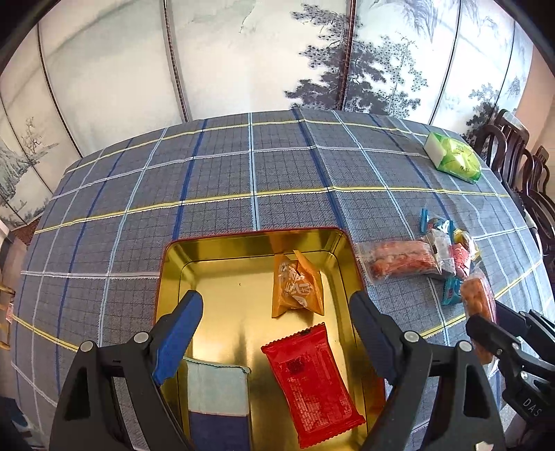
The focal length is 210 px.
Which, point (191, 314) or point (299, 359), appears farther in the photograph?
point (299, 359)

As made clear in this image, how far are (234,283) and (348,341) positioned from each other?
0.433 ft

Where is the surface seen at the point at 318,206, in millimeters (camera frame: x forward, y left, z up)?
(278, -57, 38)

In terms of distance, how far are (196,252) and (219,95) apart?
0.549m

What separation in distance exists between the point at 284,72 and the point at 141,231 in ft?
1.825

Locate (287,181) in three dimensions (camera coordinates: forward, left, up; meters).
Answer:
(0.306, -0.017, 0.079)

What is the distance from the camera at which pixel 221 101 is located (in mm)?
545

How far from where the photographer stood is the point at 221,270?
0.742ft

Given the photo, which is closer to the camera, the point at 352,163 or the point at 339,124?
the point at 352,163

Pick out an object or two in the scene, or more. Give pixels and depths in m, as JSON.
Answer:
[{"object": "red toffee tin", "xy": [243, 236], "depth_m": 0.197}, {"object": "red packet", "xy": [312, 378], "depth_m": 0.153}, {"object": "orange packet", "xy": [297, 281], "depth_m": 0.180}, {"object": "white-and-blue packet", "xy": [217, 399], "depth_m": 0.139}]

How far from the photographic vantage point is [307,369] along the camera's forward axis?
158 millimetres

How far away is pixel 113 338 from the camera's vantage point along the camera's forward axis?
17.4 centimetres

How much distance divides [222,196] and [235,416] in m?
0.265

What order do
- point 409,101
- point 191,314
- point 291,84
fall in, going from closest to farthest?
point 191,314 → point 291,84 → point 409,101

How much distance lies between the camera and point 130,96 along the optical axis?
1.457ft

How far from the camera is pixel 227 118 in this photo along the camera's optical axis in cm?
43.3

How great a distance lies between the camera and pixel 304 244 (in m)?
0.217

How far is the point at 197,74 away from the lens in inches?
17.92
